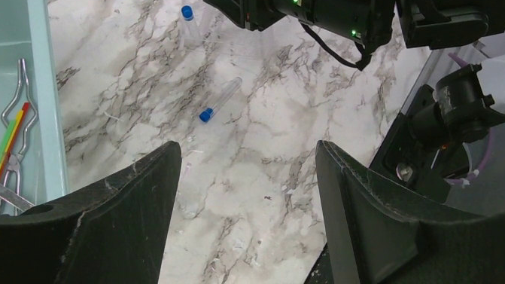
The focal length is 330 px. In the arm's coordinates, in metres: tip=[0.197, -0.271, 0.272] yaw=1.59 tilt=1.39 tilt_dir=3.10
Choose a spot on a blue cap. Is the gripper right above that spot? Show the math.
Blue cap: pixel (205, 116)
Going straight down, the gripper lands at: (186, 230)
Offset right in the picture ≈ 0.009 m
Offset up in the picture ≈ 0.137 m
Picture right, in the arm's axes = (cos(yaw), sin(yaw)) = (cos(1.59), sin(1.59)) = (-0.019, 1.000)
Picture up, in the arm's axes = (-sin(yaw), cos(yaw)) = (-1.000, -0.019)
Move = offset right × picture right + offset up × picture up = 0.009 × (-0.019, 1.000) + 0.137 × (-1.000, -0.019) = (-0.137, 0.006) m
New position = tip + move = (0.197, -0.271) + (-0.137, 0.006) = (0.060, -0.265) m
Distance to move = √((-0.137)² + 0.006²) = 0.137 m
Lined up (within 0.02 m)? 0.137 ≥ 0.02, so no
